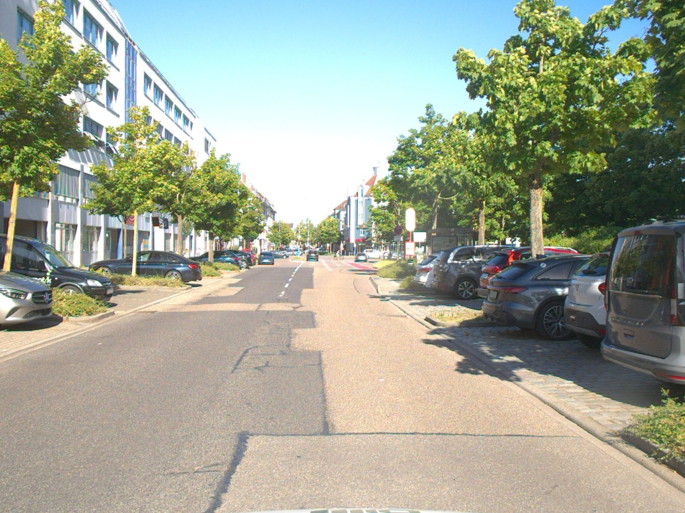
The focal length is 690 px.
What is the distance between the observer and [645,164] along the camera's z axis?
42.5m

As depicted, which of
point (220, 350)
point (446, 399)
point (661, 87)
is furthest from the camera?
point (220, 350)

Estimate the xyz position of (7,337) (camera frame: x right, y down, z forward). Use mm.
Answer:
(-5686, 1312, 11646)

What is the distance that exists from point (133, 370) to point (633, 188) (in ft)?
141

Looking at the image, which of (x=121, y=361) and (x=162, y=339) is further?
(x=162, y=339)

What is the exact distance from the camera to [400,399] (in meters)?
7.15

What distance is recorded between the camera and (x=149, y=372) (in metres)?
8.55

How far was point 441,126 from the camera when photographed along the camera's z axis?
36673 mm

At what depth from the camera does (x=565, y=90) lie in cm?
1449

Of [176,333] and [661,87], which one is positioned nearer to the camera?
[661,87]

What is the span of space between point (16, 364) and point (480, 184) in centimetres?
2079

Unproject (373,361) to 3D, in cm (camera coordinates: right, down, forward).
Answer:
(43, 139, 959)

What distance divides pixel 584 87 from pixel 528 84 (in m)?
1.79

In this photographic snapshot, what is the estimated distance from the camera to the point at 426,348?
11.0m

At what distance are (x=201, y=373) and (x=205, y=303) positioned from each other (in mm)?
10823

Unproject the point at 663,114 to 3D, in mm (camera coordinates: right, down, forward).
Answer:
(2855, -1202, 6209)

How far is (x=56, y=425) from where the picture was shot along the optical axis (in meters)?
5.93

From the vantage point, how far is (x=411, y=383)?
8129 mm

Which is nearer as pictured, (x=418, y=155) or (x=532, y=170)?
(x=532, y=170)

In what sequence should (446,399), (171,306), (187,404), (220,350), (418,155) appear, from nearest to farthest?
1. (187,404)
2. (446,399)
3. (220,350)
4. (171,306)
5. (418,155)

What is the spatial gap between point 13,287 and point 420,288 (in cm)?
1653

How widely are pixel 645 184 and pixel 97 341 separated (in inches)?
1463

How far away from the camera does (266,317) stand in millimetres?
15156
